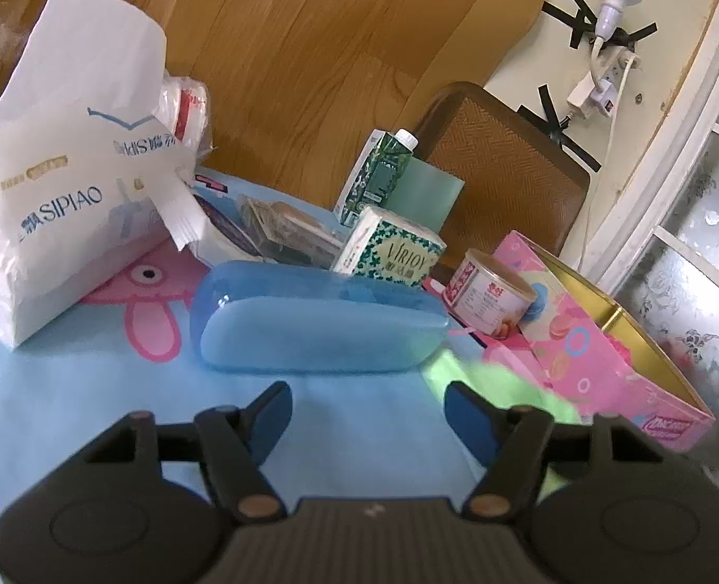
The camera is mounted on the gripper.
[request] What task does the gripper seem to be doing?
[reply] Reaching for an object on a cluttered table
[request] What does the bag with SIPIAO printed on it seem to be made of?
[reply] It seems to be made of thin white plastic.
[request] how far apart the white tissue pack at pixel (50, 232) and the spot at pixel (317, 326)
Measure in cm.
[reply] Close to 12.3 cm.
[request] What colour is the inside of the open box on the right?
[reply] Gold
